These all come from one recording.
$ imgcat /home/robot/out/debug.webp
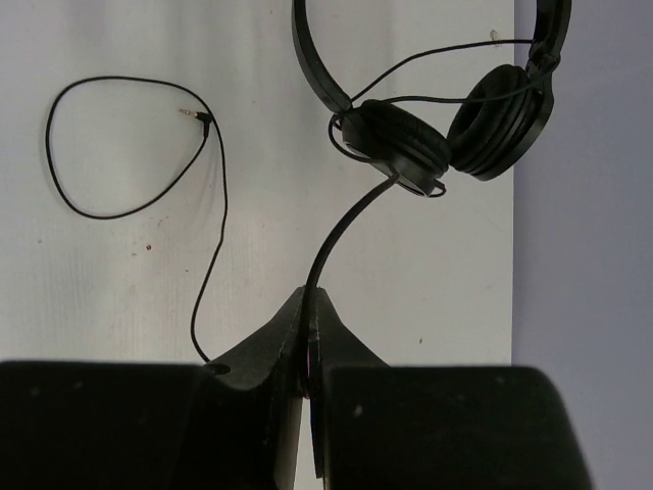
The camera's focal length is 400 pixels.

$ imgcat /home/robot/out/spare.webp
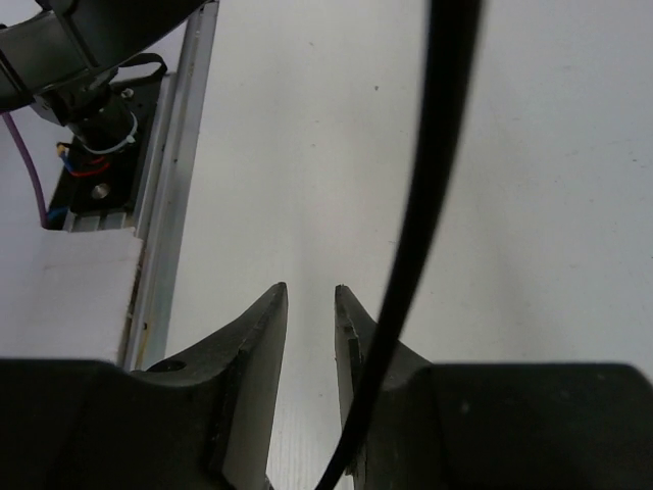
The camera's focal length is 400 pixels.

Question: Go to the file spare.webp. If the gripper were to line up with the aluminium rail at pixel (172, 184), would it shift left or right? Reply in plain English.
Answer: The answer is left.

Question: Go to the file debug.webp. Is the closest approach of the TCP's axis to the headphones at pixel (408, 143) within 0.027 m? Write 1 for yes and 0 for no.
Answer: 0

